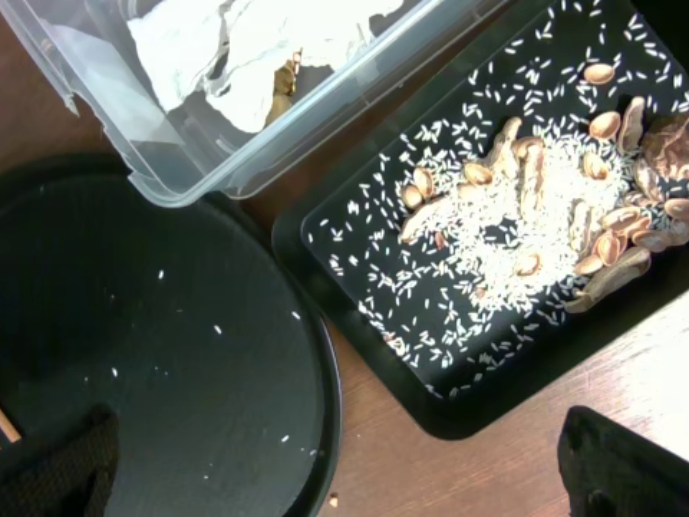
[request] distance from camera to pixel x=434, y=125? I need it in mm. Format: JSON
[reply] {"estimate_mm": 305}
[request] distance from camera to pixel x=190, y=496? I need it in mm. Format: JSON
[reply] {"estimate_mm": 373}
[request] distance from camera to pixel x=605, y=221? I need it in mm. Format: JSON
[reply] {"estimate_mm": 297}
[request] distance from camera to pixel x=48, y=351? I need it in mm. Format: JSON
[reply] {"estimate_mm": 369}
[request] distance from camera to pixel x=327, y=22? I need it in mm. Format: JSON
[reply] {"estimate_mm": 273}
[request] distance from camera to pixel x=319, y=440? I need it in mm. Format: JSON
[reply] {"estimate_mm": 349}
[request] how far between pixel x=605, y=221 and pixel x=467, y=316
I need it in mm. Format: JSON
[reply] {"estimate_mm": 106}
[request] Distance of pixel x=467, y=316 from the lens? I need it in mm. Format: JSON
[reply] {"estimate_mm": 322}
